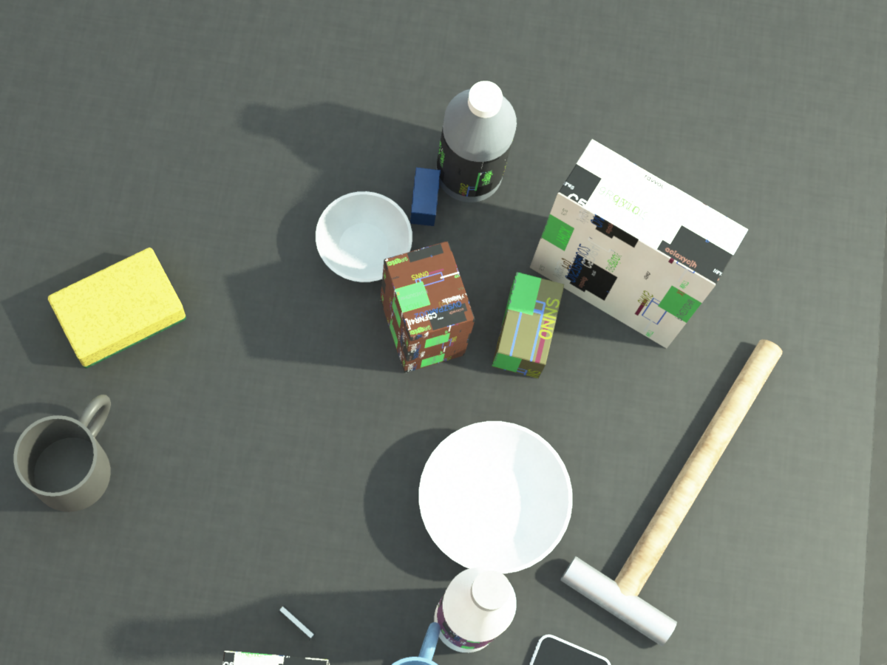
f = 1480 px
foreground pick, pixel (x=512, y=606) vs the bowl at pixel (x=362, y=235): pixel (x=512, y=606)
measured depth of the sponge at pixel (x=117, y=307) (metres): 1.4
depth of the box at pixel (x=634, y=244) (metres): 1.3
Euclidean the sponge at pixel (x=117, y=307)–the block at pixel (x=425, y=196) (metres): 0.3
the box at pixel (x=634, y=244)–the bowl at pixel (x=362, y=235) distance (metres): 0.3
